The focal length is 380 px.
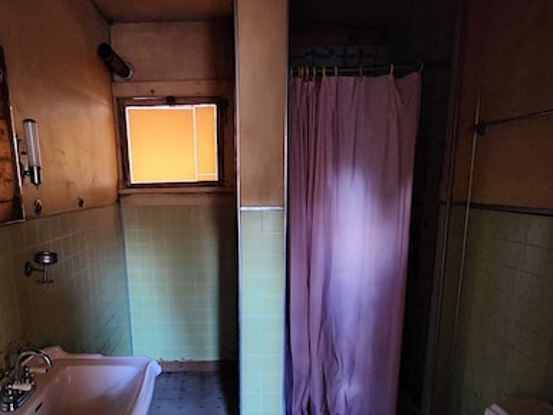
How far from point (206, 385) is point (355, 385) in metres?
1.18

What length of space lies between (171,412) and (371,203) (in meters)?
1.84

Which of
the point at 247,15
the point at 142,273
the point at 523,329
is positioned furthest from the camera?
the point at 142,273

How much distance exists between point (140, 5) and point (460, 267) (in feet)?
7.98

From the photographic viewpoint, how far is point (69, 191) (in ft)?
5.96

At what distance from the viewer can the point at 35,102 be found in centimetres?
154

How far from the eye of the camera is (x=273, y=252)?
1.88 metres

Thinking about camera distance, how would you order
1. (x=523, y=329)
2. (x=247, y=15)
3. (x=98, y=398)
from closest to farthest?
(x=98, y=398), (x=523, y=329), (x=247, y=15)

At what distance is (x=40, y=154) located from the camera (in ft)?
5.12

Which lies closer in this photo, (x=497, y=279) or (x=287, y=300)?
(x=497, y=279)

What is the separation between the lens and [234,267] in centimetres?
286

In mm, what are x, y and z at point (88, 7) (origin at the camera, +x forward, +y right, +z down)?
(2311, -1143, -1176)

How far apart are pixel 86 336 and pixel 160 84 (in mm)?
1820

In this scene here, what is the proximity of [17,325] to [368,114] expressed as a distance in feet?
6.04

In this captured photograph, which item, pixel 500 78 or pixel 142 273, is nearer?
pixel 500 78

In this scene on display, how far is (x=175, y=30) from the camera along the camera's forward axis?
278cm

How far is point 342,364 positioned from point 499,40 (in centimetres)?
167

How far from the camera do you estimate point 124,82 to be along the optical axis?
108 inches

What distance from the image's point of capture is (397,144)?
2052 mm

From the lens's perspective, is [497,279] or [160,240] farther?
[160,240]

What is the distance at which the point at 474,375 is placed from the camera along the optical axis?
177 cm

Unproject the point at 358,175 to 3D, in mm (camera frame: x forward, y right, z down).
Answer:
(2064, 400, -144)

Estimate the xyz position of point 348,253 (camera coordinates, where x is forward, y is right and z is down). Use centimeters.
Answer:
(209, 37, 26)
